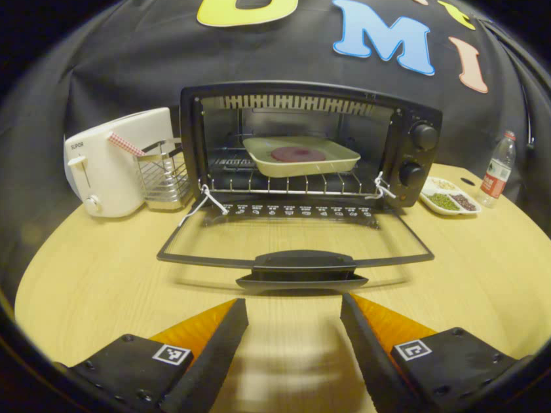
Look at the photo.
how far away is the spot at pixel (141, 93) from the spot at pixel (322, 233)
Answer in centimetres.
65.1 cm
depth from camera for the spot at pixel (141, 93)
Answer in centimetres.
44.0 cm
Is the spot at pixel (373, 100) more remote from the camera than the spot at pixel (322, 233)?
No
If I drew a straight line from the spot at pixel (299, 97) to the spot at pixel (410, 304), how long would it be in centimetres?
28.7 cm
